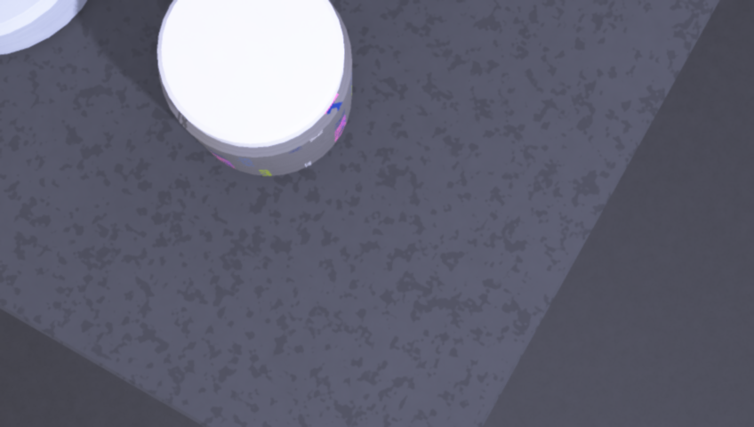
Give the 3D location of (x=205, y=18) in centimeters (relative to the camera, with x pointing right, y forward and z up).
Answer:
(-6.7, 39.0, 7.7)

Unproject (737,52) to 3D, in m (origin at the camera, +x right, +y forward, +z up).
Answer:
(0.422, 1.160, 0.188)

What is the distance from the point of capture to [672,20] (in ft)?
1.615

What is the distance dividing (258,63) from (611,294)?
824 mm

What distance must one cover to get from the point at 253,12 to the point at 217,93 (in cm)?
3.5

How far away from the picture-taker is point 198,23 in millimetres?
390

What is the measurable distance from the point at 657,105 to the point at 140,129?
25.4 cm

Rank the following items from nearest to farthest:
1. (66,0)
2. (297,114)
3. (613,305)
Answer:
(297,114)
(66,0)
(613,305)

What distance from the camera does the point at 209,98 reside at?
388mm

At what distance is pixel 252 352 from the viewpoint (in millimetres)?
475

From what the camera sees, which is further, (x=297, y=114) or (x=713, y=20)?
(x=713, y=20)

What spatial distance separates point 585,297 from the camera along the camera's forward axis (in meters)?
1.135

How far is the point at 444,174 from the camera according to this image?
484mm

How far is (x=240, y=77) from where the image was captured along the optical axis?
1.275 ft

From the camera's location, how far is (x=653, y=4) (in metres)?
0.493

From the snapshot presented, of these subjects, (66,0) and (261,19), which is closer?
(261,19)

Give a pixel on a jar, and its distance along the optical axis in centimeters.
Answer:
(258, 79), 38.9 centimeters

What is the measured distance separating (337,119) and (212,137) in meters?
0.056
